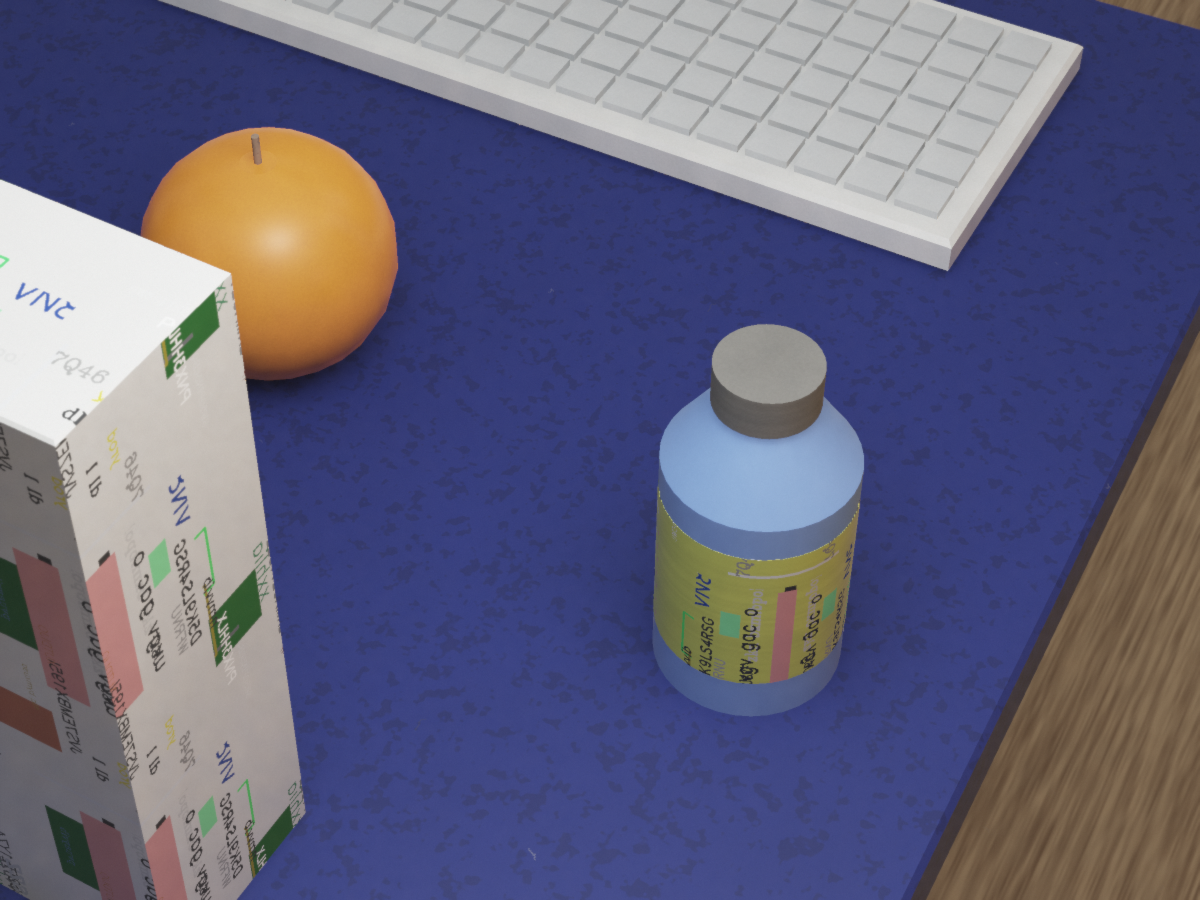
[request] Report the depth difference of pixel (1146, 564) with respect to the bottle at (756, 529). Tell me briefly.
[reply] The gap is 0.952 m.
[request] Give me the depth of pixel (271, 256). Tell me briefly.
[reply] That's 0.723 m.
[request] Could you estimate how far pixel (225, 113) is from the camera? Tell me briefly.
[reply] 0.874 m from the camera.
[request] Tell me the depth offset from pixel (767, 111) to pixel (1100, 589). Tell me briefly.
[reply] Pixel (1100, 589) is farther by 0.709 m.
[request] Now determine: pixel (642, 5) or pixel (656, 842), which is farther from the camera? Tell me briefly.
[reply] Pixel (642, 5), it's more distant.
